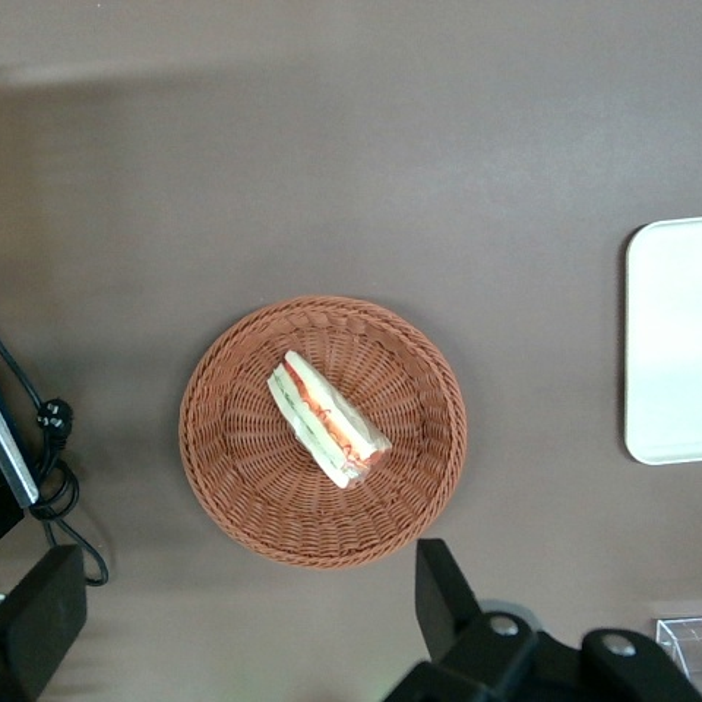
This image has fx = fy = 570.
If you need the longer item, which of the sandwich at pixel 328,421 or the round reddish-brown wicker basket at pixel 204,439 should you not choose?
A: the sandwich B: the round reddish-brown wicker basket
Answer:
A
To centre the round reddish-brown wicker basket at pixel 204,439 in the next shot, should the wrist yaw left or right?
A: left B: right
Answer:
A
